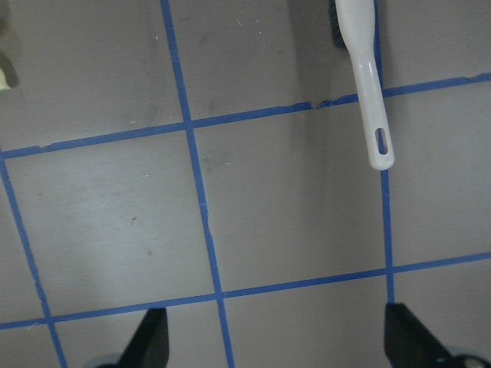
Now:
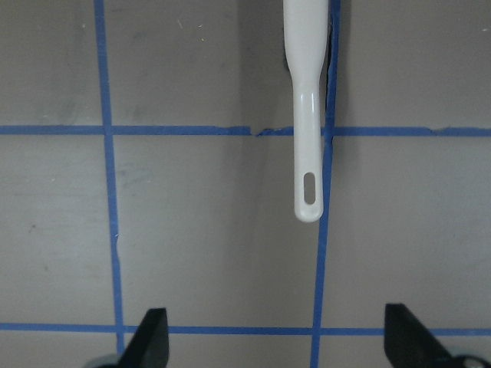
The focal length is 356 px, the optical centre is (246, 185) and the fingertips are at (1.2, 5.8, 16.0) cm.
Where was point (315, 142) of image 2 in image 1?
[379, 102]
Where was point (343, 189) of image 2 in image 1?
[397, 142]
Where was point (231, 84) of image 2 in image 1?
[289, 67]
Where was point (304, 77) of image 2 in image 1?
[360, 48]
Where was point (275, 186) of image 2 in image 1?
[338, 149]
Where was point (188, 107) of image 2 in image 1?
[255, 94]
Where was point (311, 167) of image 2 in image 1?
[380, 123]
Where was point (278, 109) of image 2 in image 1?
[332, 82]
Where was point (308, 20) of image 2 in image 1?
out of view
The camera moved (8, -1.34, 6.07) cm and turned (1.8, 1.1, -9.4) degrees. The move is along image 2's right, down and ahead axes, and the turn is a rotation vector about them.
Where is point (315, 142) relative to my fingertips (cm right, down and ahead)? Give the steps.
Same point in image 1: (379, 102)
Lens distortion: small
Corrected for the turn = (379, 102) rotated by (-1.8, -1.1, 9.4) degrees = (381, 136)
Shift in x = 381 − 315 = 66 px
Pixels from centre = 381 − 246 = 135 px
Depth = (focal length × move right − pixels from centre × move ahead) / shift = (356 × 8 − 135 × 6.07) / 66 = (2848 − 819.45) / 66 = 2028.55 / 66 = 30.7 cm
Right of the camera = (x − centre x) × depth / focal length = (315 − 246) × 30.7 / 356 = 6.0 cm
Down from the camera = (y − centre y) × depth / focal length = (142 − 185) × 30.7 / 356 = -3.7 cm
From the fingertips = (right, down, depth) − fingertips = (6.0, -3.7, 30.7) − (1.2, 5.8, 16.0) = (4.8, -9.5, 14.7) cm
Would closing now pinch that exact spot? no
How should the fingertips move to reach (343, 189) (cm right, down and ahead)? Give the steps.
Same point in image 1: (397, 142)
Lens distortion: small
Corrected for the turn = (397, 142) rotated by (-1.8, -1.1, 9.4) degrees = (393, 178)
Shift in x = 393 − 343 = 50 px
Pixels from centre = 393 − 246 = 147 px
Depth = (focal length × move right − pixels from centre × move ahead) / shift = (356 × 8 − 147 × 6.07) / 50 = (2848 − 892.29) / 50 = 1955.71 / 50 = 39.1 cm
Right of the camera = (x − centre x) × depth / focal length = (343 − 246) × 39.1 / 356 = 10.7 cm
Down from the camera = (y − centre y) × depth / focal length = (189 − 185) × 39.1 / 356 = 0.4 cm
From the fingertips = (right, down, depth) − fingertips = (10.7, 0.4, 39.1) − (1.2, 5.8, 16.0) = (9.5, -5.4, 23.1) cm
Would closing now pinch that exact spot? no
